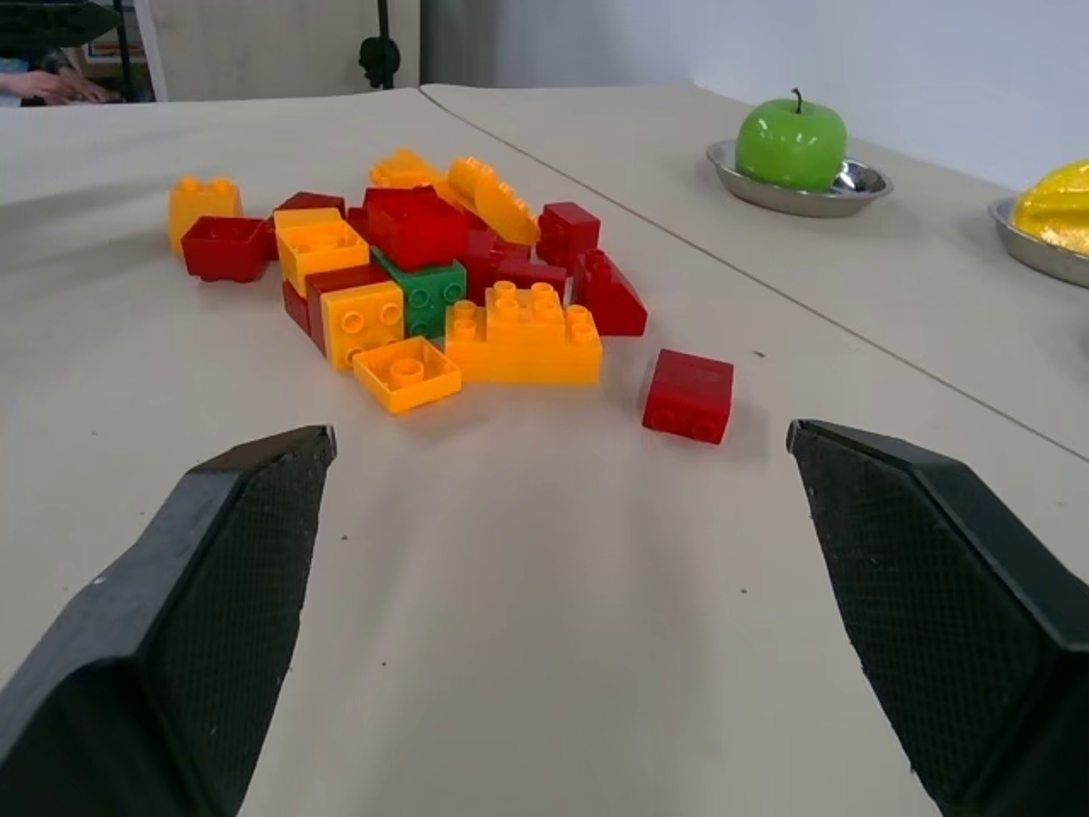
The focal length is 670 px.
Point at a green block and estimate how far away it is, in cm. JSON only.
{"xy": [433, 288], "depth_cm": 28.4}
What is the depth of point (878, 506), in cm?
8.0
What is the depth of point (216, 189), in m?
0.341
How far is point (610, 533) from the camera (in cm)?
21.6
